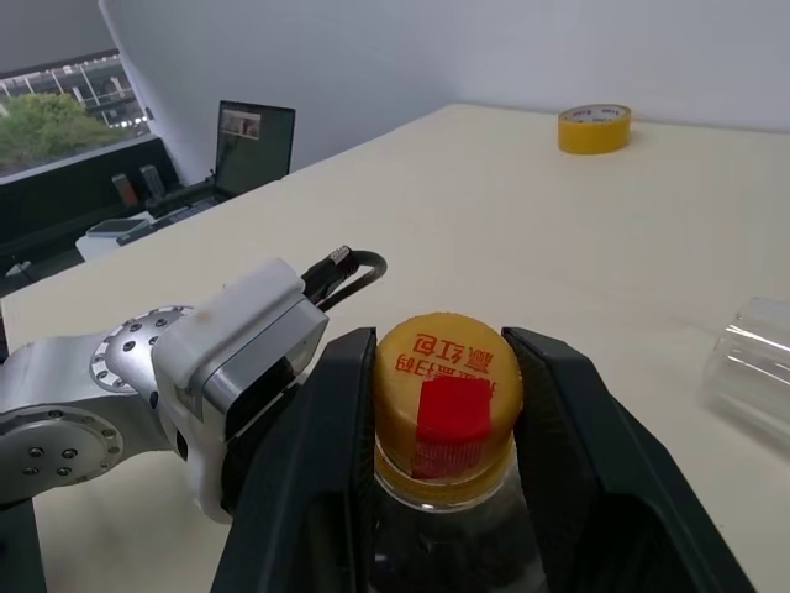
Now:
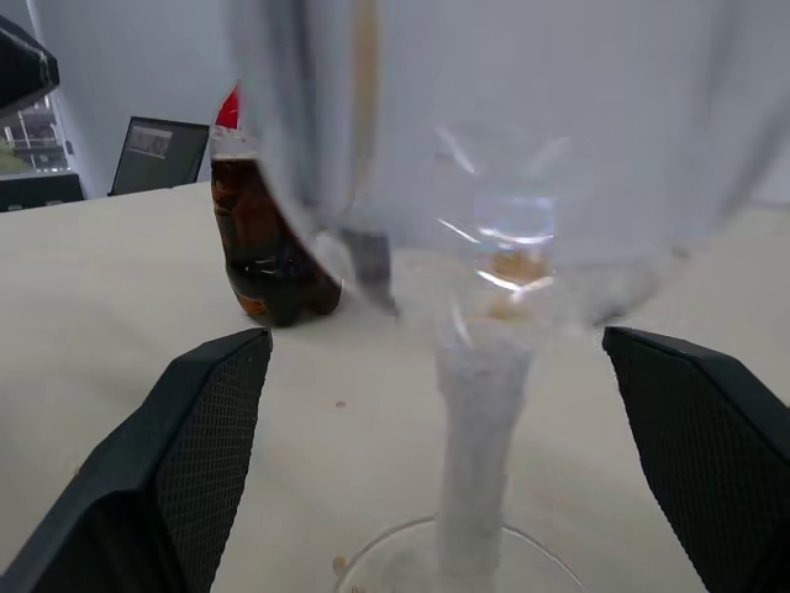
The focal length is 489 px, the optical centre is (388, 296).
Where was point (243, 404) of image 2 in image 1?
on the gripper
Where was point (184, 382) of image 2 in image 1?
on the gripper
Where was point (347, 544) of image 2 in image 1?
hidden
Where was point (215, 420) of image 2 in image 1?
on the gripper
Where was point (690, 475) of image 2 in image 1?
on the gripper
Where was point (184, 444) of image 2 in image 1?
on the gripper
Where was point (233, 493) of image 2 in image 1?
on the gripper
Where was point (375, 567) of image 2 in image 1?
hidden
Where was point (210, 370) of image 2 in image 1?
on the gripper
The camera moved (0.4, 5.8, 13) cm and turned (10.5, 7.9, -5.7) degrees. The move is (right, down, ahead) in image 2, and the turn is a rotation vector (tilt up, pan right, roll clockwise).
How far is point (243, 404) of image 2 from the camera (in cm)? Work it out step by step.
In image 1: it moves with the camera, so can't triangulate
Depth by eye ≈ 8.4 cm
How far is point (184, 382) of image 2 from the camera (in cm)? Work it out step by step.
In image 1: it moves with the camera, so can't triangulate
Depth by eye ≈ 7.0 cm
